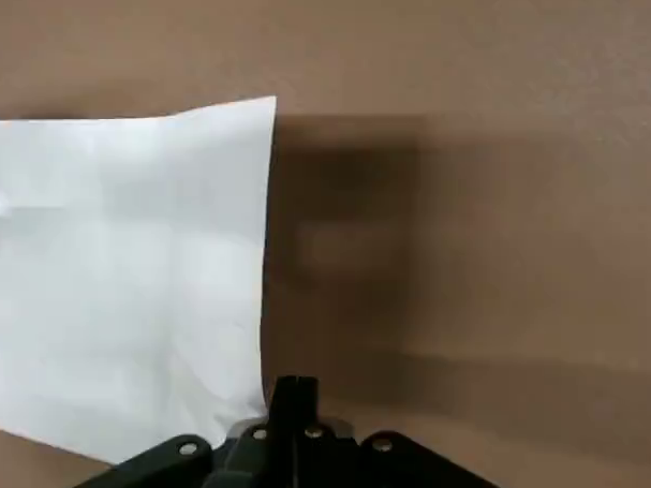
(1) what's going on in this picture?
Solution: a black gripper is at the bottom edge of a white, slightly creased sheet over a brown surface, with shadows falling to the right.
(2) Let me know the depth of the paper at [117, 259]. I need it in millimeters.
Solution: Around 223 millimetres.
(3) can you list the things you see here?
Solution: a white sheet that looks like paper, a black gripper, and a plain brown surface with shadows on it.
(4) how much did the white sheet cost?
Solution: can't tell that from a photo
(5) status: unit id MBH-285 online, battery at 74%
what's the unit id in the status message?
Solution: the unit id is MBH-285.
